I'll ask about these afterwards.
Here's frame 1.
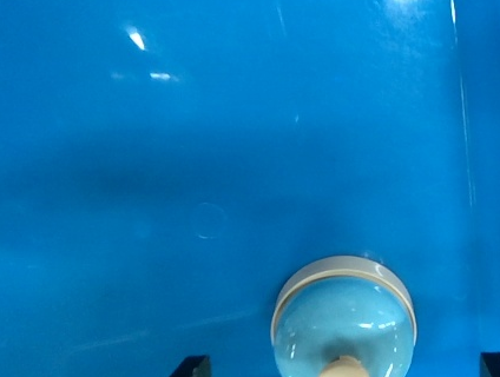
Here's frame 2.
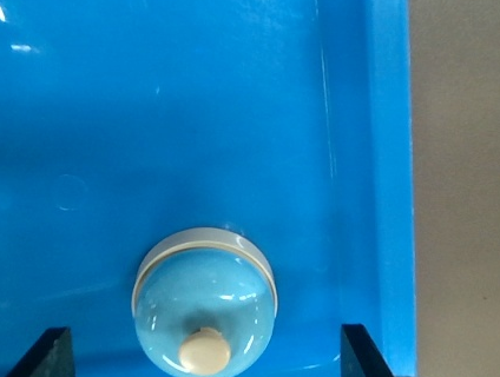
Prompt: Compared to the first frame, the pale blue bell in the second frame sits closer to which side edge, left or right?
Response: left

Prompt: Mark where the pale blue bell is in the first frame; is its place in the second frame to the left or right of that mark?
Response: left

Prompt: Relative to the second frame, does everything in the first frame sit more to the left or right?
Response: right

